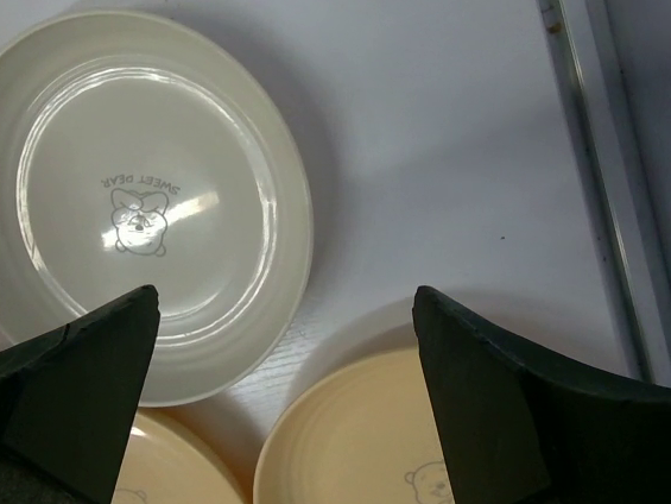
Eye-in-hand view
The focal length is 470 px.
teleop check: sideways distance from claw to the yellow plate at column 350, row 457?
33 mm right.
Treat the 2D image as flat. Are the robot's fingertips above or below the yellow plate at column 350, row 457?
Above.
